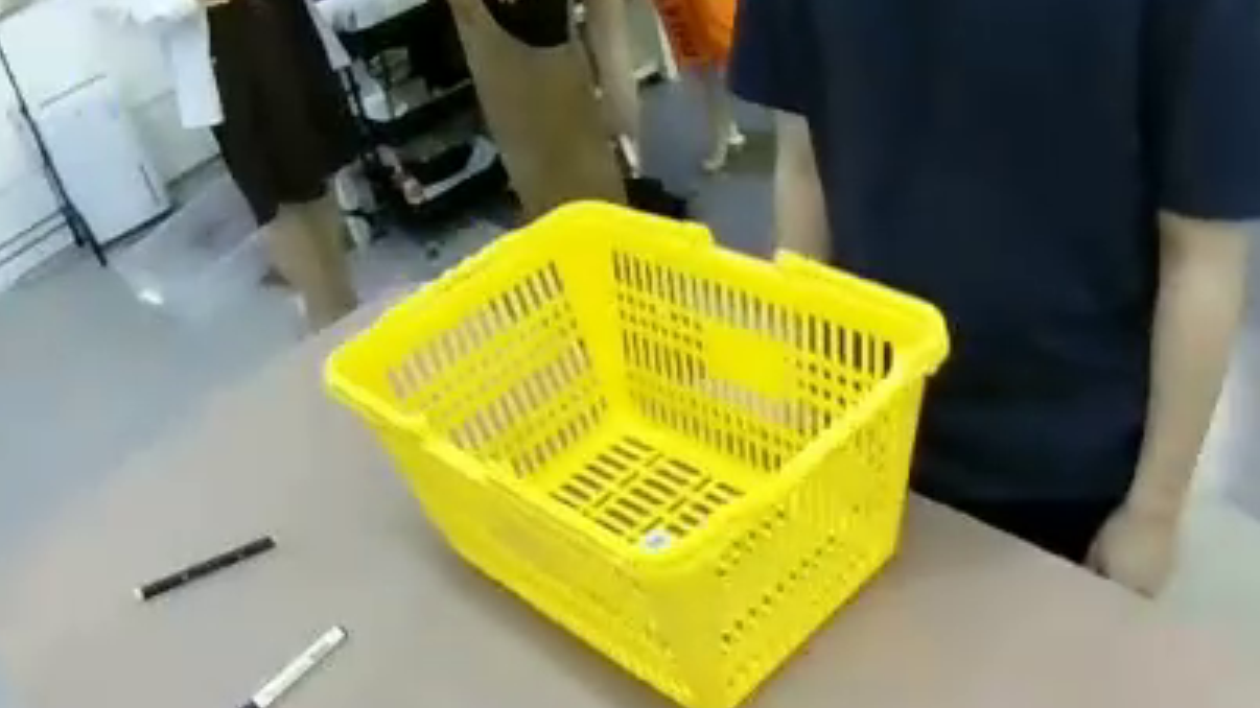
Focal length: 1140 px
* **width of the basket:** 36.4 cm.
* **the basket observed depth:** 91.7 cm.
